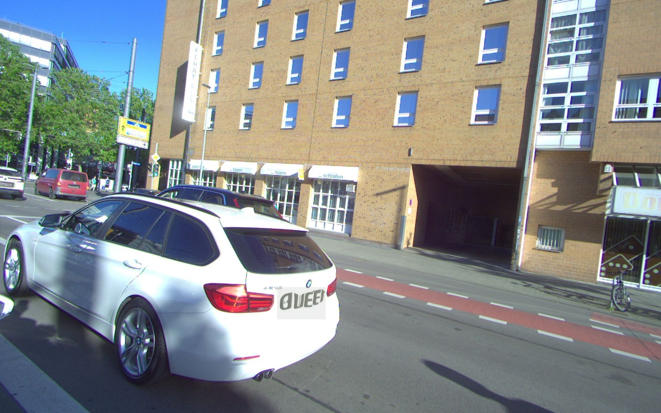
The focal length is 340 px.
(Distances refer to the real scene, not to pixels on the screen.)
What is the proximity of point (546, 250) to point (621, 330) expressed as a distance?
812 centimetres

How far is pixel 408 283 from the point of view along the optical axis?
9429mm

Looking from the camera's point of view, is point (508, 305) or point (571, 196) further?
point (571, 196)

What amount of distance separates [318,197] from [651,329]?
15.7 metres

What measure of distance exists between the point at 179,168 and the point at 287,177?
1151 cm

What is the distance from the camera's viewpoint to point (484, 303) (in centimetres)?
809

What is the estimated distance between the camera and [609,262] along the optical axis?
13813 mm

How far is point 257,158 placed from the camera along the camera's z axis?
22977 mm

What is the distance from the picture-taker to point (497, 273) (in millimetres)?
13611

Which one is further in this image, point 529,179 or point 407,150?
point 407,150

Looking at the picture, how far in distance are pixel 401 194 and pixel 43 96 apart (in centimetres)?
7202

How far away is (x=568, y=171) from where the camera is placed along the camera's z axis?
1449 cm

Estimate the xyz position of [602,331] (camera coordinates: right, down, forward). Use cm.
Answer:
(543, 223, 682)

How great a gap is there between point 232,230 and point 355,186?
16621 millimetres

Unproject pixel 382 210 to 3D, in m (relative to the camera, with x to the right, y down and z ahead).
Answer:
(2.68, -0.26, 18.13)

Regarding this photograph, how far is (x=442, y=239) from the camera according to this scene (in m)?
24.5

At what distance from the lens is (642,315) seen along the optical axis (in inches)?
364

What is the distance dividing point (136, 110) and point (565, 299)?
3009 inches

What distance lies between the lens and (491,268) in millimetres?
14599

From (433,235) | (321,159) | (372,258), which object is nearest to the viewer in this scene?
(372,258)

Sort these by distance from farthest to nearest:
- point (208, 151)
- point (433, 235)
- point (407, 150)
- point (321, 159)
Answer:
point (208, 151) → point (433, 235) → point (321, 159) → point (407, 150)

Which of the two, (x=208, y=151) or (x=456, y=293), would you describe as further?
(x=208, y=151)

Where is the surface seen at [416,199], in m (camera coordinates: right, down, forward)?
(4.64, -0.85, 18.63)
